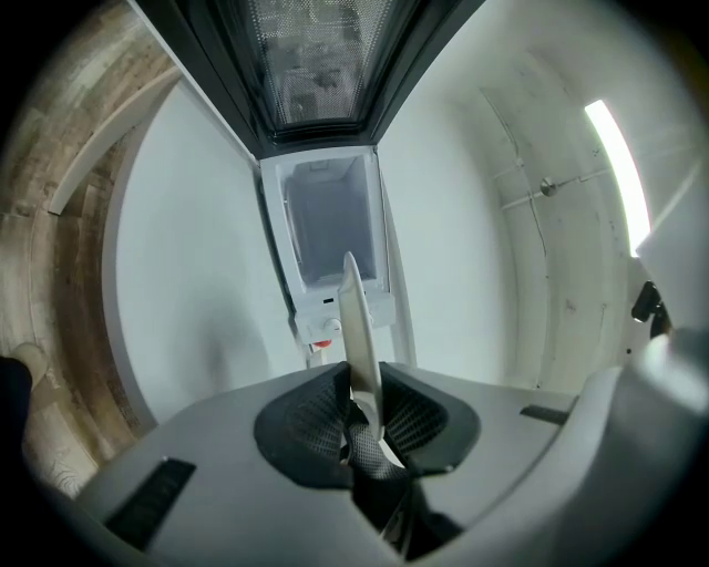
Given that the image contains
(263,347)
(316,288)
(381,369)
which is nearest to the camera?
(381,369)

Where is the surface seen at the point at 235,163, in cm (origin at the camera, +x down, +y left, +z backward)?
(-18.1, 18.4, -19.0)

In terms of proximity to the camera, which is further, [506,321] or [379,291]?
[506,321]

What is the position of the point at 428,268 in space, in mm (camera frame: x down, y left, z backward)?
(-121, -655, -1451)

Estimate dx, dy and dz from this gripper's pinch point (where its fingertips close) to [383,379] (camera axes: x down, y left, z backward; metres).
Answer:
(0.005, -0.009, 0.019)

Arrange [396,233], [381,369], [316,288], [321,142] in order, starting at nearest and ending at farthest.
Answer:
[381,369]
[321,142]
[316,288]
[396,233]

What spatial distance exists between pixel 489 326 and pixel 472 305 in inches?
15.87

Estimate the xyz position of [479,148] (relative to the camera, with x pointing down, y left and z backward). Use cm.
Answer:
(-175.4, -161.8, -155.2)

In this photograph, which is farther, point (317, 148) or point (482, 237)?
point (482, 237)

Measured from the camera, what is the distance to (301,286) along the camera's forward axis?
367 mm

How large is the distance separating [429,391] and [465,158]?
2457 mm

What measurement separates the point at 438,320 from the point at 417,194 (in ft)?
3.99

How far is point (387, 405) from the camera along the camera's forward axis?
0.09 m

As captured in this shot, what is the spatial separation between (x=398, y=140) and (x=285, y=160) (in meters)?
1.77

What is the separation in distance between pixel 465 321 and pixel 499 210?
1429 mm

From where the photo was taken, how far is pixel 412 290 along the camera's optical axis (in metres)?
1.44

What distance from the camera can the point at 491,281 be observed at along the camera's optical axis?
1.57 m

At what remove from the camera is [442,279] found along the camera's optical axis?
4.836ft

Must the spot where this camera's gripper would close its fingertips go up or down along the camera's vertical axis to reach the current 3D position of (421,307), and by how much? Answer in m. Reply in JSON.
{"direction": "down", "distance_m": 0.179}

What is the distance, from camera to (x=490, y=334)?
159.1cm

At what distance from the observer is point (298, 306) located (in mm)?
380

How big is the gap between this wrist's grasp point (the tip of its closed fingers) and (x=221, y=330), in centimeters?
14.1

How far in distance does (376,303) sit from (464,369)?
188.6 centimetres

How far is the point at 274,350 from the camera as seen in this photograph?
246 mm

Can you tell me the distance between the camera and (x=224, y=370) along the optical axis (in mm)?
120

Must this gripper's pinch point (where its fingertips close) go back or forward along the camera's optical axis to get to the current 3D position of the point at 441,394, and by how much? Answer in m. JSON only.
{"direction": "back", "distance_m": 0.047}
